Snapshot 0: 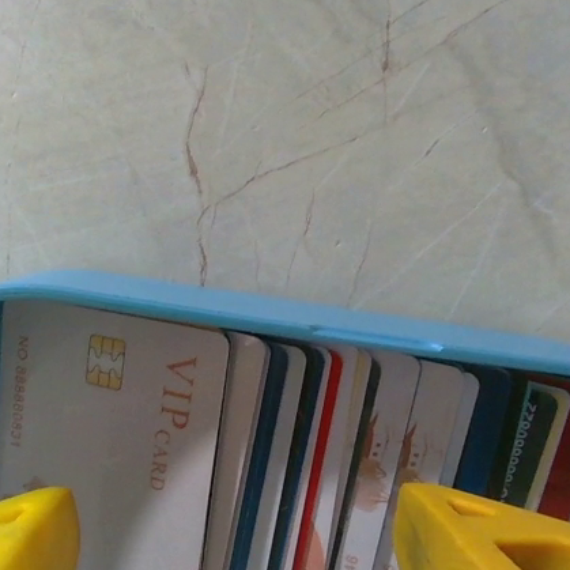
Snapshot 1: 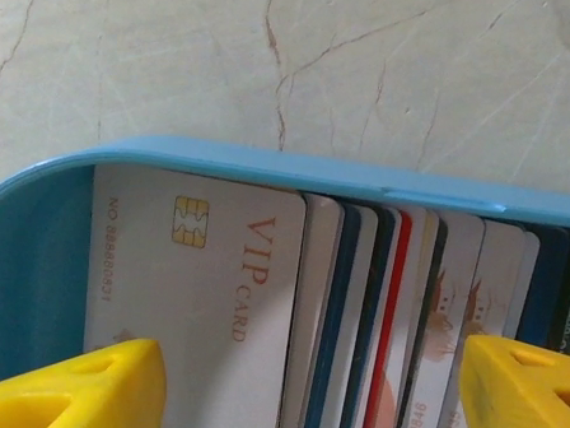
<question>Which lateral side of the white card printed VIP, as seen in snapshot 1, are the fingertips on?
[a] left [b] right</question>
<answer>b</answer>
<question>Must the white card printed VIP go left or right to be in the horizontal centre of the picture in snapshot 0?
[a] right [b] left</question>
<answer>a</answer>
